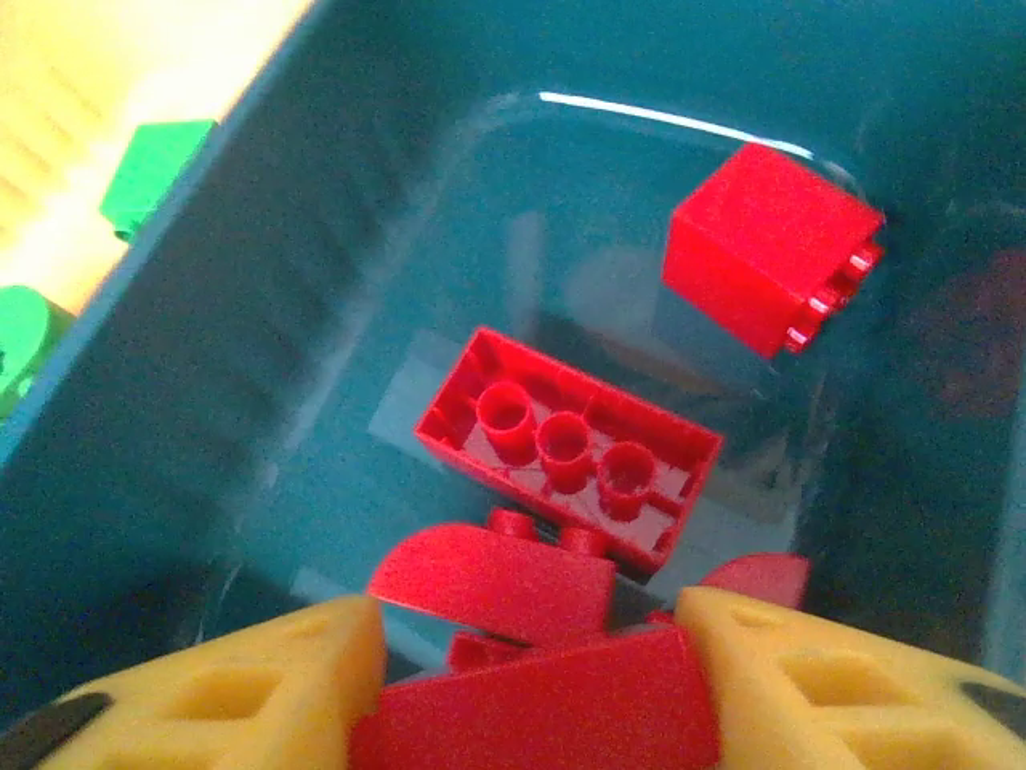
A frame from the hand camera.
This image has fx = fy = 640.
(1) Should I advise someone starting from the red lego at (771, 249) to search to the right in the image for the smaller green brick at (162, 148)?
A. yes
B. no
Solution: B. no
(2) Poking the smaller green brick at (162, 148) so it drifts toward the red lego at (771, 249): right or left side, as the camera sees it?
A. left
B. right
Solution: A. left
